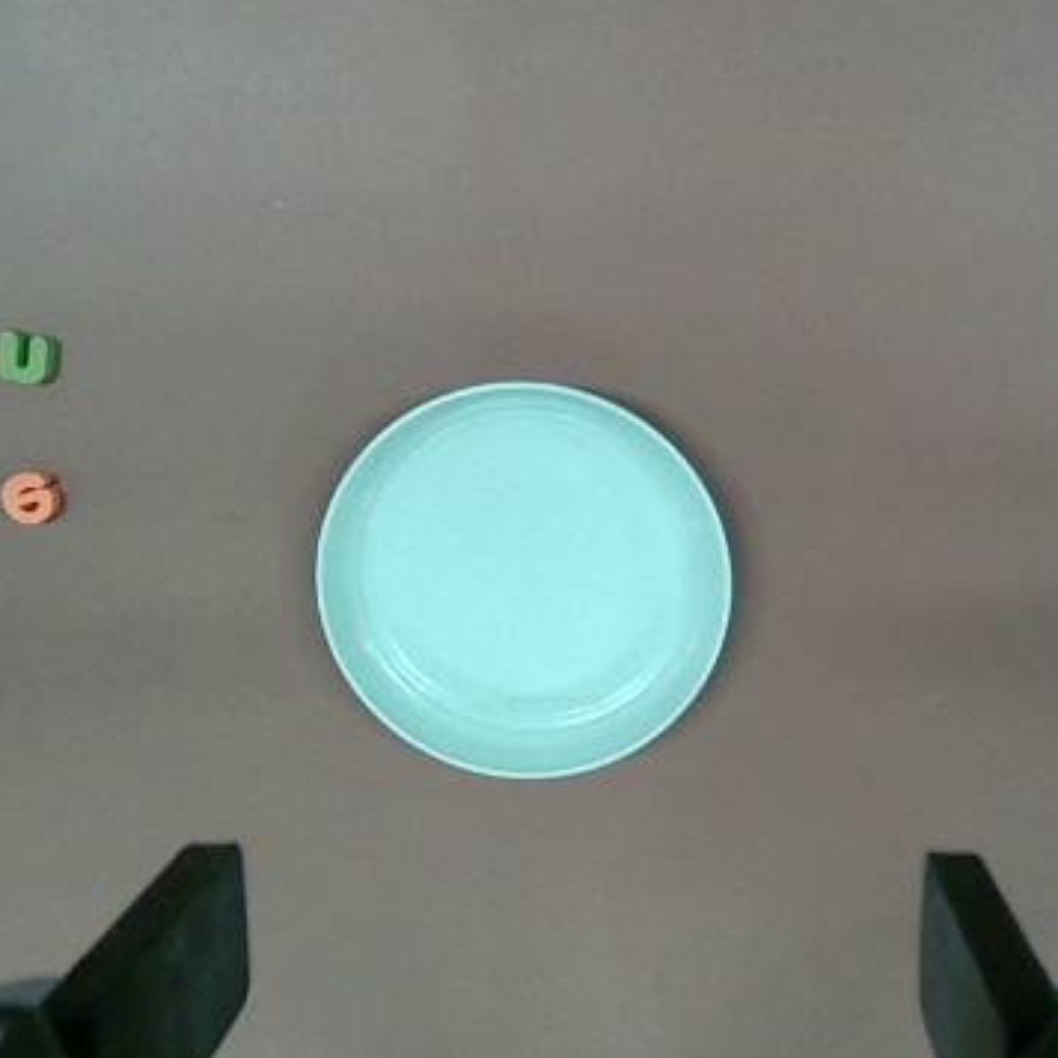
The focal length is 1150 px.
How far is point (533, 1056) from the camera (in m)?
0.64
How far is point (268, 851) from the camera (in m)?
0.61
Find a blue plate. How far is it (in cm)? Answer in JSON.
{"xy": [521, 542], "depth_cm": 56.7}
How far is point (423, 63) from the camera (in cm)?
52.3
